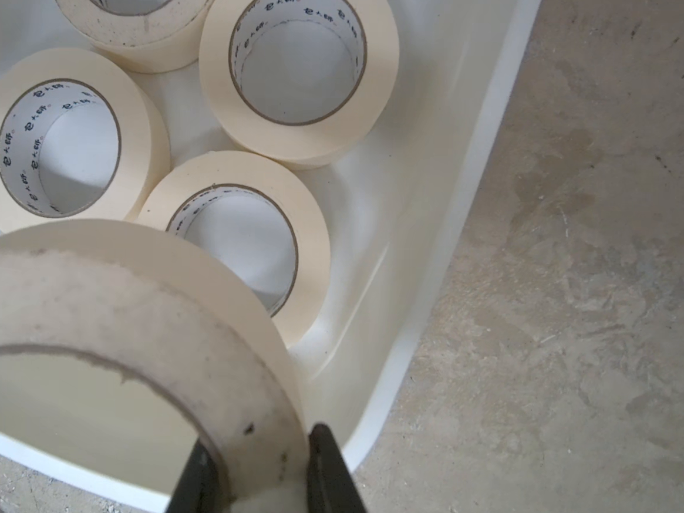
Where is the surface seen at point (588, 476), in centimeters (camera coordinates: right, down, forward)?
(14.5, 12.4, 28.7)

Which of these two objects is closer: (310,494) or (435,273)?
(310,494)

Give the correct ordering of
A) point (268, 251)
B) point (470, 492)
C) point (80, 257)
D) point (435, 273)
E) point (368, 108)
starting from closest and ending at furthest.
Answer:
1. point (80, 257)
2. point (435, 273)
3. point (368, 108)
4. point (268, 251)
5. point (470, 492)

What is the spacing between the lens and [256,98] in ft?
0.835

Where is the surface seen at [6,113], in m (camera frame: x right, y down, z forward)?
(-0.205, -0.081, 0.202)

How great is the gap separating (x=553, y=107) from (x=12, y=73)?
0.344 meters

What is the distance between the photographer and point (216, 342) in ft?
0.229

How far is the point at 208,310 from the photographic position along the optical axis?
0.227 feet

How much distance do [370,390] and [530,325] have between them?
0.145 metres

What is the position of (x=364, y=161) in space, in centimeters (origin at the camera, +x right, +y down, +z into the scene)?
(1.3, -5.8, 26.2)

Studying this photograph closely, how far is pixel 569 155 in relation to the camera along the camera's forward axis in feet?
0.927

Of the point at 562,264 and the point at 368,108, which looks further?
the point at 562,264

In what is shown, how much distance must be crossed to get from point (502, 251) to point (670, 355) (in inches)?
4.44

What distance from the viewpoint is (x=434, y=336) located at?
0.902 ft

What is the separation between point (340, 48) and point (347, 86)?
2.5cm

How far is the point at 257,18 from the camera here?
0.770 feet

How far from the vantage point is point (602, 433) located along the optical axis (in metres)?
0.288

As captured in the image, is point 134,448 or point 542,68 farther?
point 542,68

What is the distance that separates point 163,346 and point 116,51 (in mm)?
223

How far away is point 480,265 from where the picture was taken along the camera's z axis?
27.7 cm

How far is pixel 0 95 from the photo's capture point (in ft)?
0.661

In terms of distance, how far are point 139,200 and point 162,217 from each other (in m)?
0.019

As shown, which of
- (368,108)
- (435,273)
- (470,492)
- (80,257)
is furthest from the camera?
(470,492)
